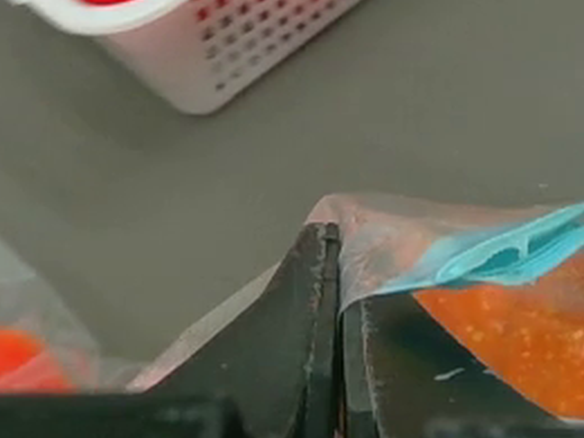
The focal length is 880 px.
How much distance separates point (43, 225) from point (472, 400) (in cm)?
37.9

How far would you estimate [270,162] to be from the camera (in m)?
0.422

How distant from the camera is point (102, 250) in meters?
0.415

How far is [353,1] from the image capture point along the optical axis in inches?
18.17

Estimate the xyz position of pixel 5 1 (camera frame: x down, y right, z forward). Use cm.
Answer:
(-14.0, -18.3, 55.9)

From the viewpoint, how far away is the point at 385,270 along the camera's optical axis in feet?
0.407

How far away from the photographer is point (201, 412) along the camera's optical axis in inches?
1.56

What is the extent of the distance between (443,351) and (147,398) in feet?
0.206

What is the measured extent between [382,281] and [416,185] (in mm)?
279

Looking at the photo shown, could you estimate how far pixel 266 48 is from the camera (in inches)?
17.03

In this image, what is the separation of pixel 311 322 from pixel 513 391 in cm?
2.7

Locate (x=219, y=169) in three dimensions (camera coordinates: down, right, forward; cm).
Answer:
(-2.4, -3.5, 42.7)

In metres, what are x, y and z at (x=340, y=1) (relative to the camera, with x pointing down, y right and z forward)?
(-0.114, 0.025, 0.451)

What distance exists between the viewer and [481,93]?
416mm

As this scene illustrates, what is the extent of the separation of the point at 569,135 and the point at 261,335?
0.321 metres

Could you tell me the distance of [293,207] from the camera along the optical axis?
1.322 ft

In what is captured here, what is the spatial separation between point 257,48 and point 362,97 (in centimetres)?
5.7

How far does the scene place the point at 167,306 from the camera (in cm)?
38.8
